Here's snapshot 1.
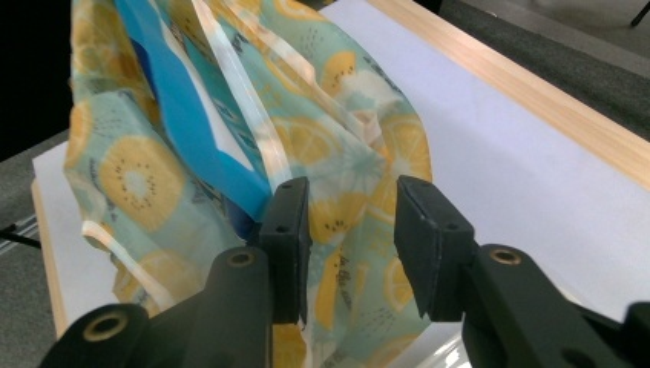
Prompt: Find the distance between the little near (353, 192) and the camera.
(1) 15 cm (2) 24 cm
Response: 1

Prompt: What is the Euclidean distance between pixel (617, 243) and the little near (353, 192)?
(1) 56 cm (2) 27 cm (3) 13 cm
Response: 2

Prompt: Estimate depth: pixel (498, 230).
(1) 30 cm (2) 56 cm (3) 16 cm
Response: 1

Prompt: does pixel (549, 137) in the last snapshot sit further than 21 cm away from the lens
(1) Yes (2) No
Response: 1

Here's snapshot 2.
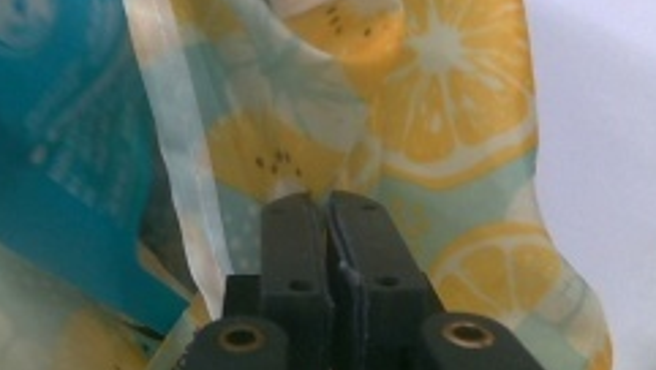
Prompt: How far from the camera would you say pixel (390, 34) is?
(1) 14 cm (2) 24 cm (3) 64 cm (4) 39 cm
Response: 1

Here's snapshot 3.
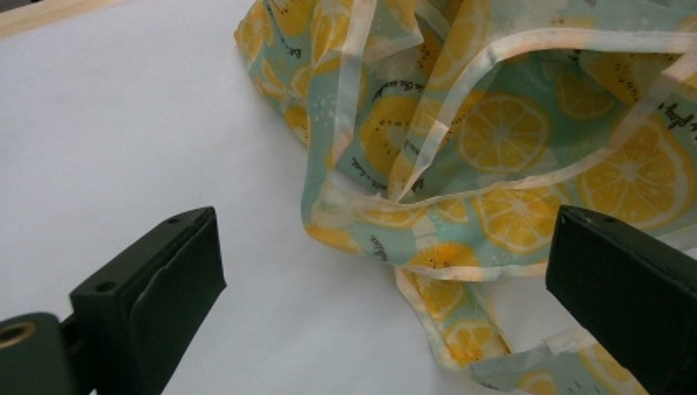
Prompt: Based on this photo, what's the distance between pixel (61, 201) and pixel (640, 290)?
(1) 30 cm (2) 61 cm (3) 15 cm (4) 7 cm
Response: 1

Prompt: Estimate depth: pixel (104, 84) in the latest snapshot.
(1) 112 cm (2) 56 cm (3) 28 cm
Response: 3

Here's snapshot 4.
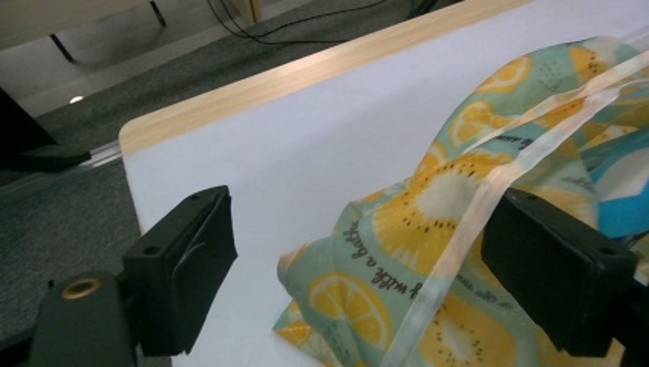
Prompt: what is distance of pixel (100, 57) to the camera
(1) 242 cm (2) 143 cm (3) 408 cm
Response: 2

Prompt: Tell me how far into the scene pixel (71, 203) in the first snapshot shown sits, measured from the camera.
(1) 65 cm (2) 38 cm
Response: 2

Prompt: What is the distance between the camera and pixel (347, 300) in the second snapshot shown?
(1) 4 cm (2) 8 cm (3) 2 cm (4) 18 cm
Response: 2

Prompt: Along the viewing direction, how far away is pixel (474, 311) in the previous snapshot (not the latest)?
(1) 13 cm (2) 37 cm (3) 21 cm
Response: 3

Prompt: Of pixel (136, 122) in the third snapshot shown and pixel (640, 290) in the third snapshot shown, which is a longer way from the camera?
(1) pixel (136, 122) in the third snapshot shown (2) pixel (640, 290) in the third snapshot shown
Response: 1

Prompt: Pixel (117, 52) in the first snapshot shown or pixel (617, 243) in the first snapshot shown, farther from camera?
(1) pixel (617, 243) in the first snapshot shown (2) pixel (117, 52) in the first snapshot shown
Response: 1

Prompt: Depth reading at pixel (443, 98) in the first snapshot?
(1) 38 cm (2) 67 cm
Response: 1

